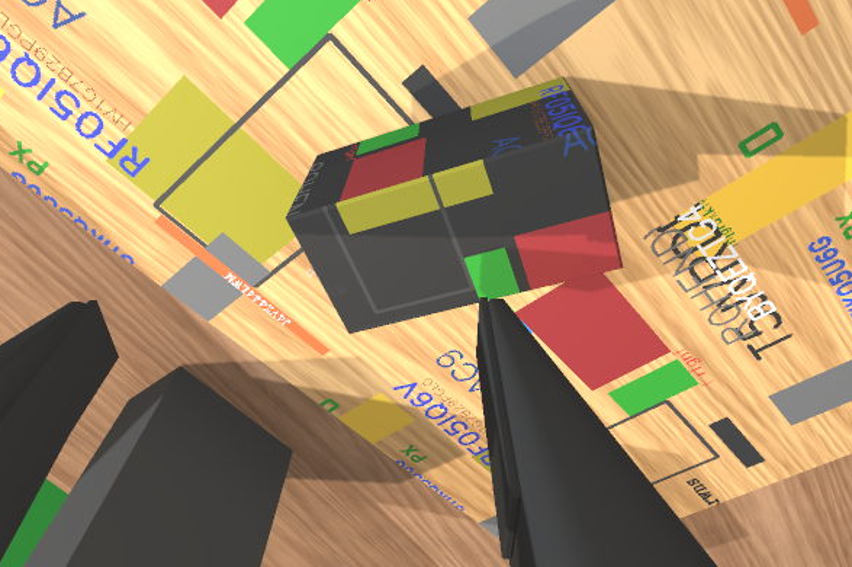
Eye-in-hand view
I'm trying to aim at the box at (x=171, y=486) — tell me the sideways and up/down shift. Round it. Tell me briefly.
Shift it 6 cm to the left and 10 cm down.
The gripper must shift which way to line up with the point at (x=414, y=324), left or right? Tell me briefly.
Should be right.
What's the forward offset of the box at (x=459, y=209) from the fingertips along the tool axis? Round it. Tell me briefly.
Still 3 cm.
